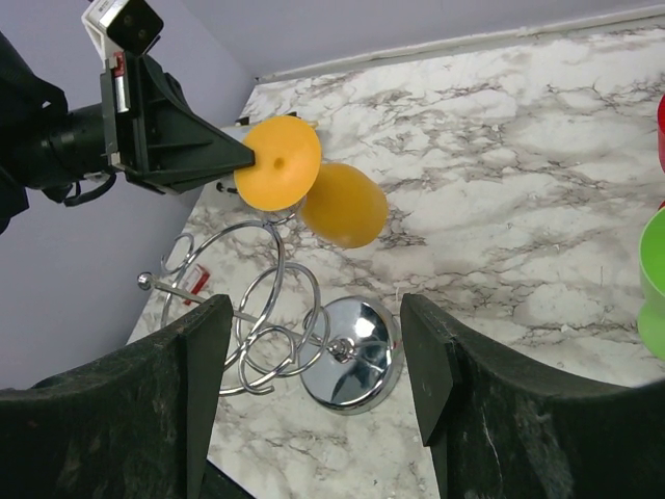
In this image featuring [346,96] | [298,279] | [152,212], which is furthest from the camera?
[152,212]

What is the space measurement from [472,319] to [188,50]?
790 mm

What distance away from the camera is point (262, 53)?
89.3 cm

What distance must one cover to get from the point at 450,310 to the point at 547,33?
420 millimetres

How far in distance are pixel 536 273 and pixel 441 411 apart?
394 mm

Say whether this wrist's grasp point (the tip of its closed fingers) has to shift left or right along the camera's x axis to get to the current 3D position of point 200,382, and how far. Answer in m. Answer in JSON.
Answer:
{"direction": "left", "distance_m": 0.030}

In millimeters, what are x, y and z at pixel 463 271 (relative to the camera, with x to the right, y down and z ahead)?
(155, 24, 488)

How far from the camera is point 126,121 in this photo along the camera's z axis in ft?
1.024

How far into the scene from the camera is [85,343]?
781 millimetres

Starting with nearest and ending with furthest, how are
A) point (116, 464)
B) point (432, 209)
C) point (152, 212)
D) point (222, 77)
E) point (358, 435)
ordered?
point (116, 464), point (358, 435), point (432, 209), point (152, 212), point (222, 77)

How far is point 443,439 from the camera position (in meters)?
0.100

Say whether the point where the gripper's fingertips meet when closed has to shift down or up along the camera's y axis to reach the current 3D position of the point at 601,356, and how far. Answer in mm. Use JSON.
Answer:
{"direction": "down", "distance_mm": 80}

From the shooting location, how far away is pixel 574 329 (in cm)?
40.2

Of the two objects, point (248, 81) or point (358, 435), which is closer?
point (358, 435)

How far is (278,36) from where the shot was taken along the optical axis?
2.702ft

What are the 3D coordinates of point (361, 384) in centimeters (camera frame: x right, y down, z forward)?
(3.1, 15.6, 48.0)

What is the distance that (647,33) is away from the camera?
1.593 feet

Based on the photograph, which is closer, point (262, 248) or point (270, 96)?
point (262, 248)

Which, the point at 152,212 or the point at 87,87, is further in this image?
the point at 152,212

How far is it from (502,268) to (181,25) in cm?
79.5

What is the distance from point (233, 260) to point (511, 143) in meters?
0.481

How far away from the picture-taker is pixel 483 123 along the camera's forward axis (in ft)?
1.837

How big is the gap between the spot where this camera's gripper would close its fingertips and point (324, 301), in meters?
0.436

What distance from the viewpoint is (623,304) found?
1.271 ft

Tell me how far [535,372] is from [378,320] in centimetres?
43.0

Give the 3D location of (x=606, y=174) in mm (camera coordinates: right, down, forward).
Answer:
(299, -85, 445)

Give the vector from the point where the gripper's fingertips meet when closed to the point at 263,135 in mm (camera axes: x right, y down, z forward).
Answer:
(-48, -107, 166)
